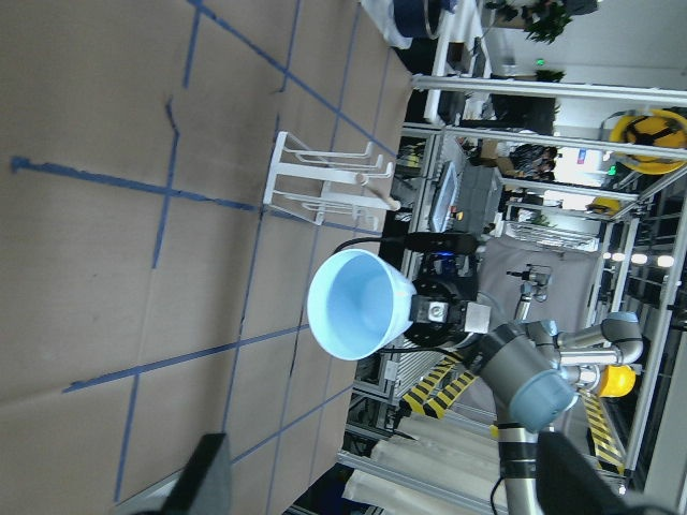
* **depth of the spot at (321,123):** 101 cm.
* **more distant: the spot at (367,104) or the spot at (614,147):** The spot at (614,147).
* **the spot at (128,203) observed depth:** 59 cm.
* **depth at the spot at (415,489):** 160 cm.
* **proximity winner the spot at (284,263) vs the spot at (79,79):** The spot at (79,79).
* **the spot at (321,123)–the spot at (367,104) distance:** 25 cm.
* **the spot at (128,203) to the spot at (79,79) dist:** 15 cm.
